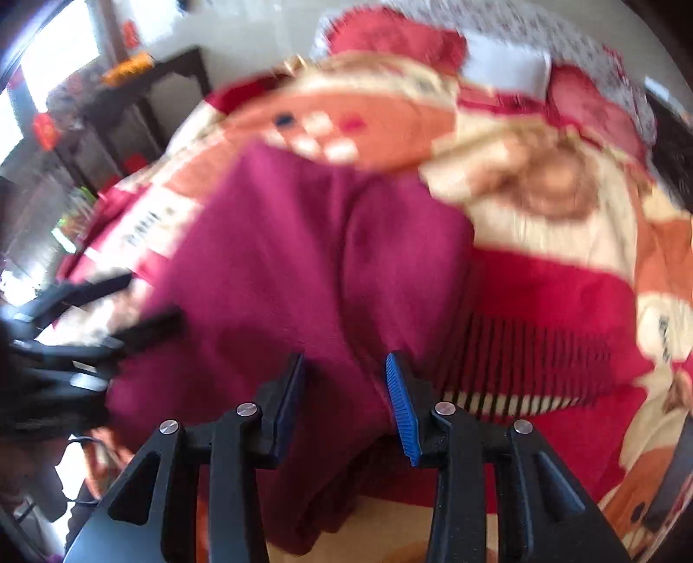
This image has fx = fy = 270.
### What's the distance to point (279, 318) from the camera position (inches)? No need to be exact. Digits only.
5

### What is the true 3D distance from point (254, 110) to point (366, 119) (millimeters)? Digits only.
194

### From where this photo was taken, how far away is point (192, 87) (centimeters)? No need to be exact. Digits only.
117

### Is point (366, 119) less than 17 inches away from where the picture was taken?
yes

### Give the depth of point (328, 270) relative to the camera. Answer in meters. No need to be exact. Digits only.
0.14

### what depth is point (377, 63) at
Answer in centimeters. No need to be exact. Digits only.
37

